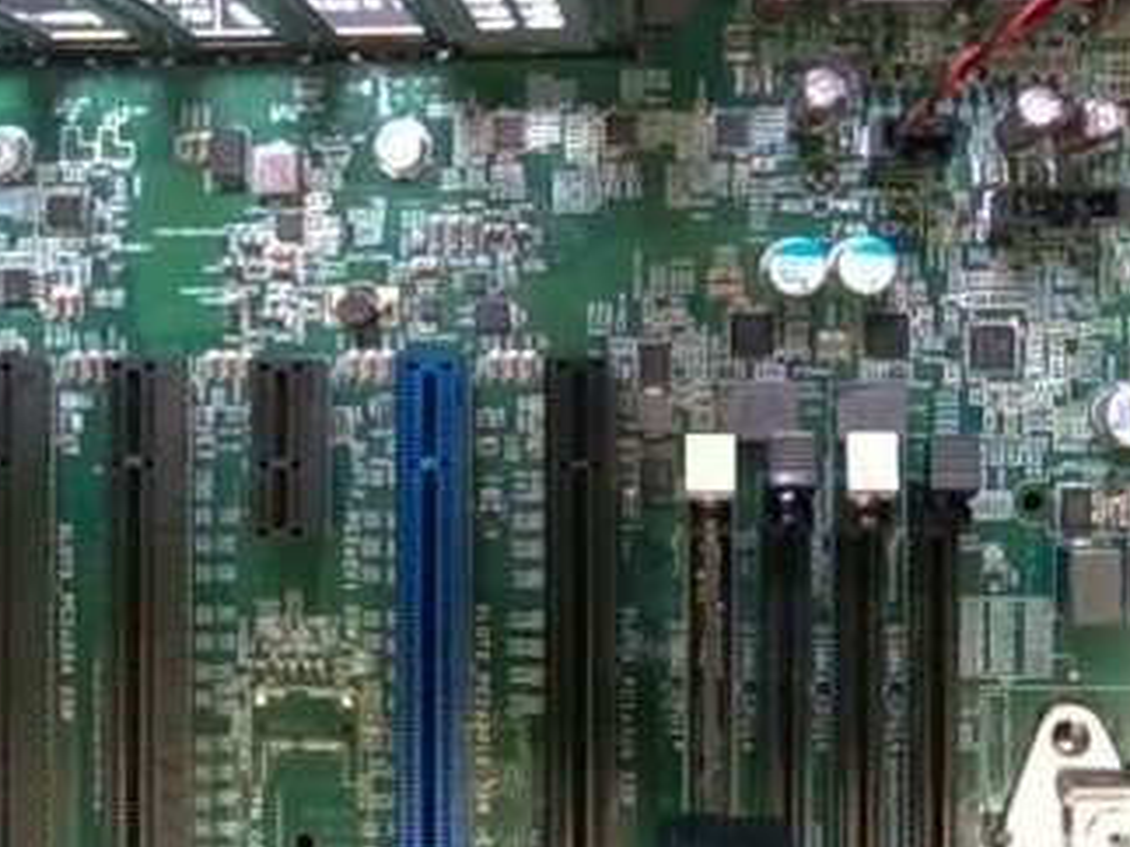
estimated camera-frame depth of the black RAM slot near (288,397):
7.5 inches
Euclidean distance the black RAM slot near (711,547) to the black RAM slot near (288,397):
2.4 inches
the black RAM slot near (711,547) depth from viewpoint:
6.8 inches
